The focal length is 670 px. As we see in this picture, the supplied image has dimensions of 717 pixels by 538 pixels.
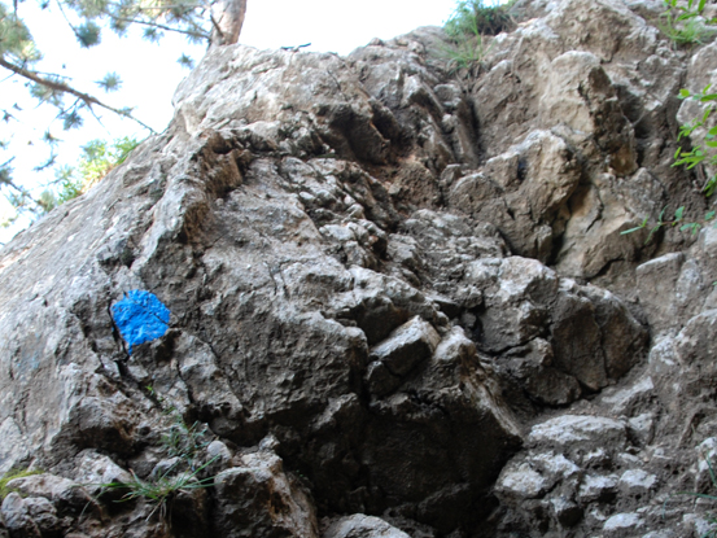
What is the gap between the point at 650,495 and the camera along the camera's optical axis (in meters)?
2.85

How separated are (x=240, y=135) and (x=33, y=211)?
13.8 feet

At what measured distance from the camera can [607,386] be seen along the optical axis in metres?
3.49

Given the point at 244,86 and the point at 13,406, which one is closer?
the point at 13,406

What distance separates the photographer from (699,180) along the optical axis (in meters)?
4.12

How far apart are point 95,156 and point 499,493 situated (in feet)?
17.6

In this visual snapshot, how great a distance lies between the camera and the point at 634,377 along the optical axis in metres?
3.46

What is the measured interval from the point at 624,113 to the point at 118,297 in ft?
11.2

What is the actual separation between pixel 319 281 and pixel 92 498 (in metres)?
1.36

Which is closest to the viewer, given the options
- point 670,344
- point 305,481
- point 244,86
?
point 305,481

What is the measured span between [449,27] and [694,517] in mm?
4592

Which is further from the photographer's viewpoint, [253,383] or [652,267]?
[652,267]

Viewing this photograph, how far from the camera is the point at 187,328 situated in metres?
3.07

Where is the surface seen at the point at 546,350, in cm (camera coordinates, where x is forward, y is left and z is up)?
(352, -102, -44)

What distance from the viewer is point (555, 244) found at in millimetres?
4193

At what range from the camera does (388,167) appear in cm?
457

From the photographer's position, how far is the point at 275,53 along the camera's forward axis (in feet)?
16.5

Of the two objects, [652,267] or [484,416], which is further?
[652,267]

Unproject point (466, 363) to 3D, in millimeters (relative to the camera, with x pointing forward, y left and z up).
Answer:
(3182, -522, -459)

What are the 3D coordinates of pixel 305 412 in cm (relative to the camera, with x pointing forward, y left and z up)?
(290, 23, -63)

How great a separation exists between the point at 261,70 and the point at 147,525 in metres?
3.48

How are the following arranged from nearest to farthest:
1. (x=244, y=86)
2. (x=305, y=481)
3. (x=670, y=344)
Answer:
1. (x=305, y=481)
2. (x=670, y=344)
3. (x=244, y=86)

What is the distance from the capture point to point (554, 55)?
4.96 metres
